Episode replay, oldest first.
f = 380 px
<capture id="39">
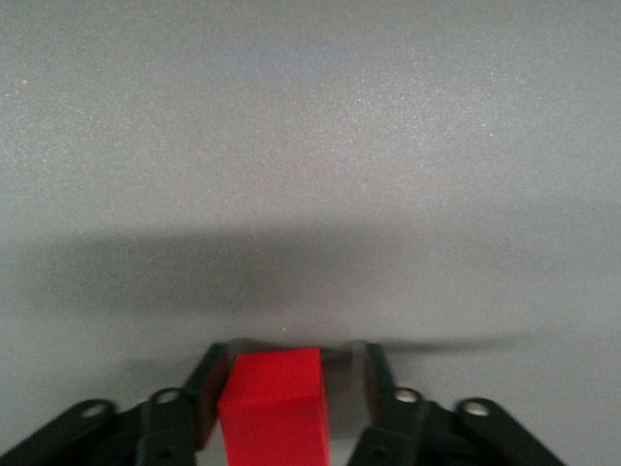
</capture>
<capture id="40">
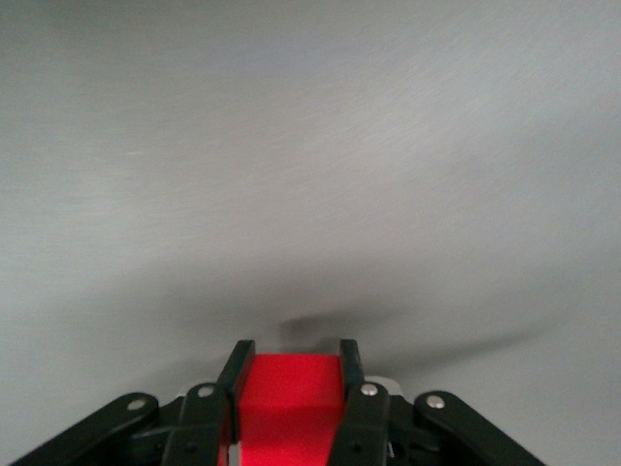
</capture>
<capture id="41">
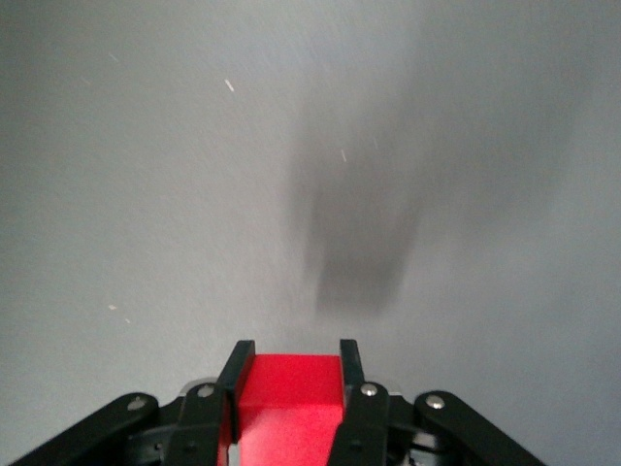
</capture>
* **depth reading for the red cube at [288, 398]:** 4.8 in
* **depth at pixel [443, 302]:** 8.5 in
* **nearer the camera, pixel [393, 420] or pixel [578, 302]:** pixel [393, 420]
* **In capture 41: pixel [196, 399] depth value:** 4.4 in
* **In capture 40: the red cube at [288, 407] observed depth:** 4.7 in
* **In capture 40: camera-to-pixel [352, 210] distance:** 6.7 in
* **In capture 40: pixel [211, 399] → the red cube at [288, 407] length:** 1.0 in
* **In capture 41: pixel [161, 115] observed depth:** 8.1 in
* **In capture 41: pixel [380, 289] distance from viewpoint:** 8.5 in
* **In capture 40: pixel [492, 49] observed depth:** 6.3 in
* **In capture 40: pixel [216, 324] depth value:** 7.0 in
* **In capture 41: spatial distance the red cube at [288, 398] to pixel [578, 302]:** 7.2 in
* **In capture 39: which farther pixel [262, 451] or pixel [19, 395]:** pixel [19, 395]
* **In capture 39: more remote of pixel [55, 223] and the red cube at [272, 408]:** pixel [55, 223]
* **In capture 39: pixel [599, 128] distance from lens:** 5.8 in
